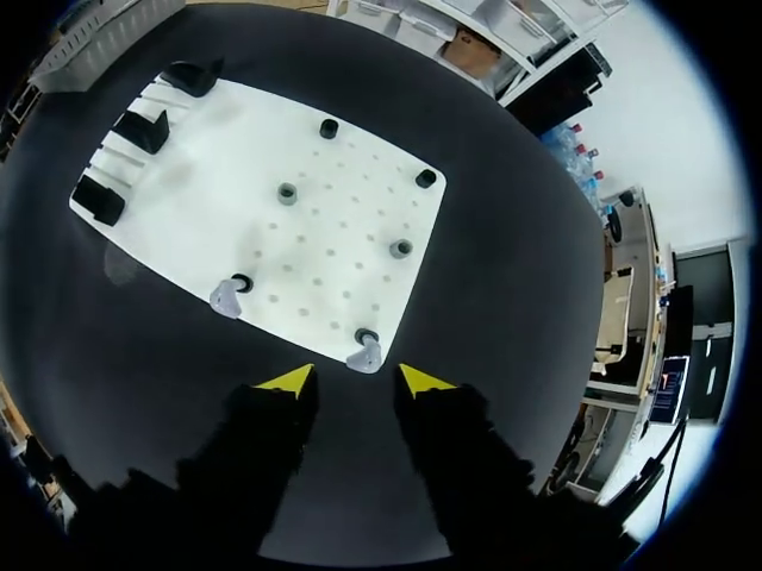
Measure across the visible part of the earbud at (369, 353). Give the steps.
Physical size ≈ 1.9 cm
Opposite edges: (357, 371), (378, 342)
Apparent size = √((378 - 357)² + (371 - 342)²) = 36 px
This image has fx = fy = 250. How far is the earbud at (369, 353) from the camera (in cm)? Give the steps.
Depth = focal length × physical size / apparent size = 250 × 1.9 / 36 = 13.2 cm
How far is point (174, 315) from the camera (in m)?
0.13
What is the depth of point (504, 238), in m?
0.21
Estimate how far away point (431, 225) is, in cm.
17.8
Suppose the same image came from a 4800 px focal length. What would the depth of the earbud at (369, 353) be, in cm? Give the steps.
Depth = focal length × physical size / apparent size = 4800 × 1.9 / 36 = 253.3 cm
